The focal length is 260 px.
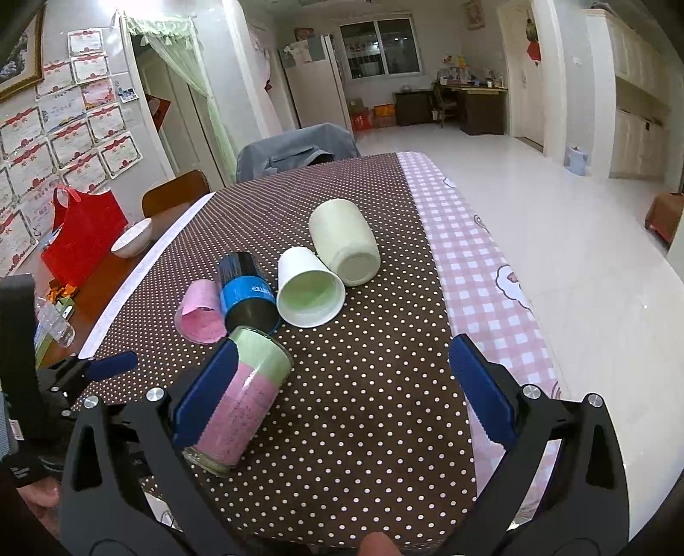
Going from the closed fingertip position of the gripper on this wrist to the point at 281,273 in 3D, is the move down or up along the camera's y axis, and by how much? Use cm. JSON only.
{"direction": "up", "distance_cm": 2.6}

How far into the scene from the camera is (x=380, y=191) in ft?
1.714

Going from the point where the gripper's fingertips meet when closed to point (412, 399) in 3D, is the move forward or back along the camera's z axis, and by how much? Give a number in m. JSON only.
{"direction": "forward", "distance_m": 0.072}

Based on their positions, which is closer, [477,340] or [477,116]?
[477,340]

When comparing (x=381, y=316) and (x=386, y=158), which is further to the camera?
(x=386, y=158)

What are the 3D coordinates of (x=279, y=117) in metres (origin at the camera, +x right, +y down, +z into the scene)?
(-0.719, -1.663, 2.619)

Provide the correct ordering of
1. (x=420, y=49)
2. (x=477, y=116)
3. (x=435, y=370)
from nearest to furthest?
(x=435, y=370) → (x=477, y=116) → (x=420, y=49)

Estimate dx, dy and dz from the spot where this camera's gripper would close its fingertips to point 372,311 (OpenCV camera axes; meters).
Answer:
(0.031, 0.016, 0.164)

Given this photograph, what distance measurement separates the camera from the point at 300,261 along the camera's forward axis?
288mm

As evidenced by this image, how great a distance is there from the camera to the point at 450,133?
336.4cm

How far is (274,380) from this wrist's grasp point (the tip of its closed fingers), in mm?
116

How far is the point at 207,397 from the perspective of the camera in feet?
0.255

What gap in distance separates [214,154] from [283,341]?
2456 mm

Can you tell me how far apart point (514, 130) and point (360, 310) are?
4095mm

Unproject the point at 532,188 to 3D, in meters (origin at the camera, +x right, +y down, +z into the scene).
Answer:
(1.639, -0.654, 1.793)

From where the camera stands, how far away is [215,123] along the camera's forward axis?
6.395ft

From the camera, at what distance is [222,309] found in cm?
27.1

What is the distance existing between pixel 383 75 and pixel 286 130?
2.508 m

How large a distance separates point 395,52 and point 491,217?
3.976 m

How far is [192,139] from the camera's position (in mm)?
1975

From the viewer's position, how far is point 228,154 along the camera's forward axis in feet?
7.078

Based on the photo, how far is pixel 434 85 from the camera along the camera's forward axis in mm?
3558

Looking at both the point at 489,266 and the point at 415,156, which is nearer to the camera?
the point at 489,266

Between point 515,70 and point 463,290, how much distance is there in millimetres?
4020

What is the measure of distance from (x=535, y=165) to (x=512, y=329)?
291.6 centimetres

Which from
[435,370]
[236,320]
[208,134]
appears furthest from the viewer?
[208,134]

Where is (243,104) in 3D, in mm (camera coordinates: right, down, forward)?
(-896, -1432, 1946)
